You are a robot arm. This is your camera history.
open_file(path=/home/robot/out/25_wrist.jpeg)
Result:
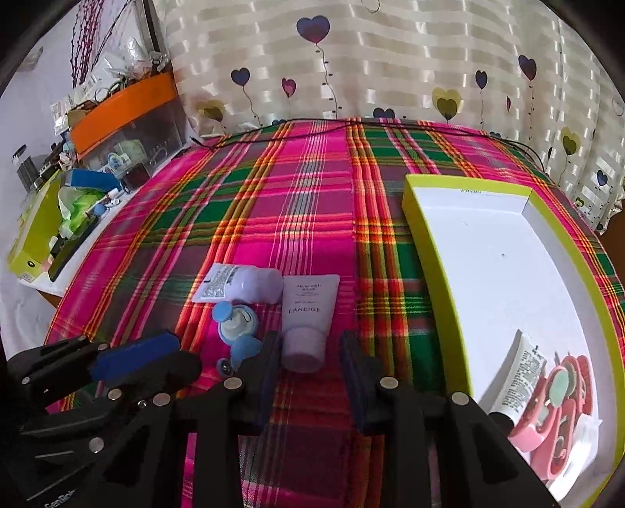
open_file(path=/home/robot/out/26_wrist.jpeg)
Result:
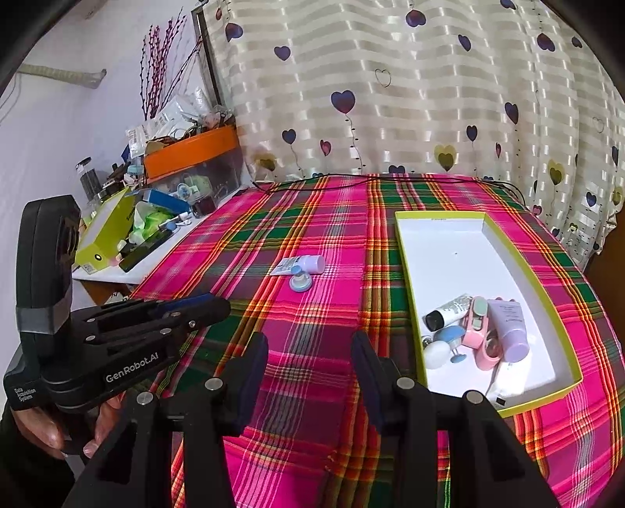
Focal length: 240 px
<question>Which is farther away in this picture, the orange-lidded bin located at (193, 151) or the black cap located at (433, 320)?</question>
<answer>the orange-lidded bin</answer>
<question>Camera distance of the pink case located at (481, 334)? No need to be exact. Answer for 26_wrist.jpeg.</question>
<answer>6 in</answer>
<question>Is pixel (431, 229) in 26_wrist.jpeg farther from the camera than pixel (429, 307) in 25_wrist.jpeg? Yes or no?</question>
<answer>yes</answer>
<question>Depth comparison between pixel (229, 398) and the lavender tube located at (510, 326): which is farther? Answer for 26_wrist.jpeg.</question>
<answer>the lavender tube located at (510, 326)</answer>
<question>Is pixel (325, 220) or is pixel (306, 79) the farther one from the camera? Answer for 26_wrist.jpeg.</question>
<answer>pixel (306, 79)</answer>
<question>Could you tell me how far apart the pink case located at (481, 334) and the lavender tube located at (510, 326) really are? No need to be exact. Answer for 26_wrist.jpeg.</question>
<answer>1 in</answer>
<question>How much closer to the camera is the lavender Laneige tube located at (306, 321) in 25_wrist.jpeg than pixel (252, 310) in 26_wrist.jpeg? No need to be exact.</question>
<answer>6 in</answer>
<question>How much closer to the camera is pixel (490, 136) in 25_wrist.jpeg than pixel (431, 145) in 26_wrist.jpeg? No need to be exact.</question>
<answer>7 in</answer>
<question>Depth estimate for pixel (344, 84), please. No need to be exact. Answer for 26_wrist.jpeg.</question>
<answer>18 in</answer>
